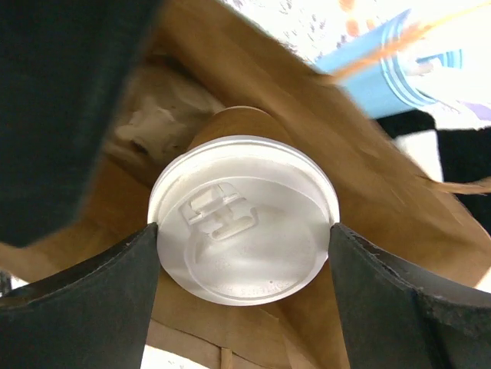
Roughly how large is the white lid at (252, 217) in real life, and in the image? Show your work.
Actual span ≈ 7.7 cm
Edge pixels: (157, 246), (334, 193)
Span in the image = sqrt((334 - 157)^2 + (246 - 193)^2) = 185 px
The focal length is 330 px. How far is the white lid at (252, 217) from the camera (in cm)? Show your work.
Depth = focal length * actual span / span in the image = 330 * 7.7 / 185 = 13.7 cm
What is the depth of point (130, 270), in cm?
10.9
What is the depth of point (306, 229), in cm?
13.8
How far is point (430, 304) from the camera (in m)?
0.067
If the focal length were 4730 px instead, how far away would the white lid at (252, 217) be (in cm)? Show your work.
Depth = focal length * actual span / span in the image = 4730 * 7.7 / 185 = 196.9 cm
